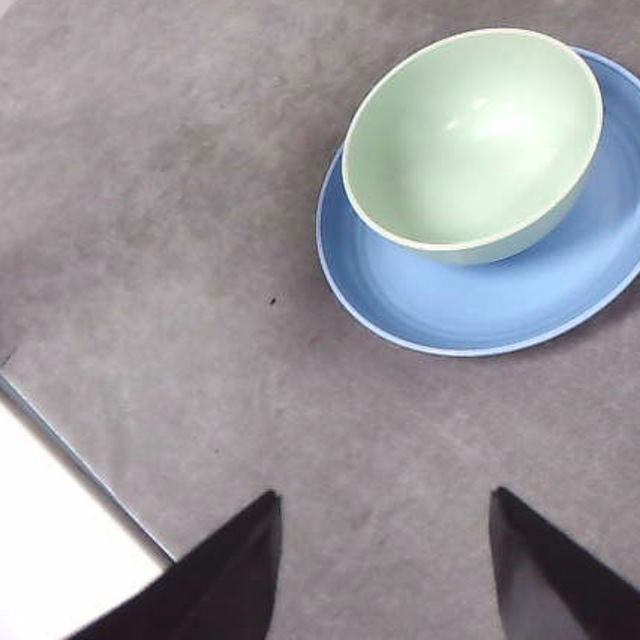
Q: is the blue plate located at column 427, row 306 close enough for the fingertips if they can only reach 18cm?
A: No.
Q: In screen terms, is the green bowl located at column 471, row 143 up or down from the blue plate located at column 427, row 306?
A: Up.
Q: If the gripper were moved 20cm forward, would its fingertips pass beyond the green bowl located at column 471, row 143?
A: No.
Q: Should the gripper translate right or left in the image frame to decrease separation from the green bowl located at column 471, row 143?
A: Right.
